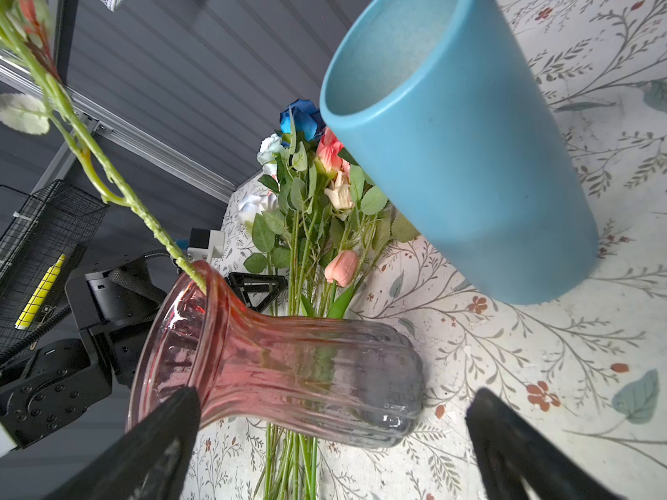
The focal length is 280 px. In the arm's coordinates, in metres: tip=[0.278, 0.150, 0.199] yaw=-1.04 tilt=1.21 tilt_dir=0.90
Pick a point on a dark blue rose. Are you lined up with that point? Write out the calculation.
Dark blue rose: at (308, 120)
Where the gripper would land if lowered vertically: (512, 432)
Gap right in the picture ≈ -0.112 m
Gap up in the picture ≈ 0.333 m
Picture right, in the arm's axes = (cos(yaw), sin(yaw)) = (cos(-1.04), sin(-1.04)) = (0.506, -0.862)
Picture up, in the arm's axes = (-sin(yaw), cos(yaw)) = (0.862, 0.506)
Move = gap right * picture right + gap up * picture up = -0.112 * (0.506, -0.862) + 0.333 * (0.862, 0.506) = (0.230, 0.265) m
Goal = tip + move = (0.278, 0.150) + (0.230, 0.265) = (0.508, 0.415) m
Distance to move = sqrt(0.230^2 + 0.265^2) = 0.351 m
Lined up (within 0.02 m)? 0.351 >= 0.02, so no
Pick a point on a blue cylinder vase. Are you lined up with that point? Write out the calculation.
Blue cylinder vase: at (436, 111)
Where the gripper would land if lowered vertically: (512, 432)
Gap right in the picture ≈ 0.060 m (measured in the arm's xy plane; from this camera angle, the point appears left of the landing spot)
Gap up in the picture ≈ 0.080 m
Picture right, in the arm's axes = (cos(yaw), sin(yaw)) = (cos(-1.04), sin(-1.04)) = (0.506, -0.862)
Picture up, in the arm's axes = (-sin(yaw), cos(yaw)) = (0.862, 0.506)
Move = gap right * picture right + gap up * picture up = 0.060 * (0.506, -0.862) + 0.080 * (0.862, 0.506) = (0.099, -0.011) m
Goal = tip + move = (0.278, 0.150) + (0.099, -0.011) = (0.377, 0.139) m
Distance to move = sqrt(0.099^2 + (-0.011)^2) = 0.100 m
Lined up (within 0.02 m)? 0.100 >= 0.02, so no
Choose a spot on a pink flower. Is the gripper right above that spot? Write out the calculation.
Pink flower: at (339, 271)
Where the gripper would land if lowered vertically: (512, 432)
Gap right in the picture ≈ -0.129 m
Gap up in the picture ≈ 0.155 m
Picture right, in the arm's axes = (cos(yaw), sin(yaw)) = (cos(-1.04), sin(-1.04)) = (0.506, -0.862)
Picture up, in the arm's axes = (-sin(yaw), cos(yaw)) = (0.862, 0.506)
Move = gap right * picture right + gap up * picture up = -0.129 * (0.506, -0.862) + 0.155 * (0.862, 0.506) = (0.068, 0.190) m
Goal = tip + move = (0.278, 0.150) + (0.068, 0.190) = (0.346, 0.340) m
Distance to move = sqrt(0.068^2 + 0.190^2) = 0.202 m
Lined up (within 0.02 m)? 0.202 >= 0.02, so no
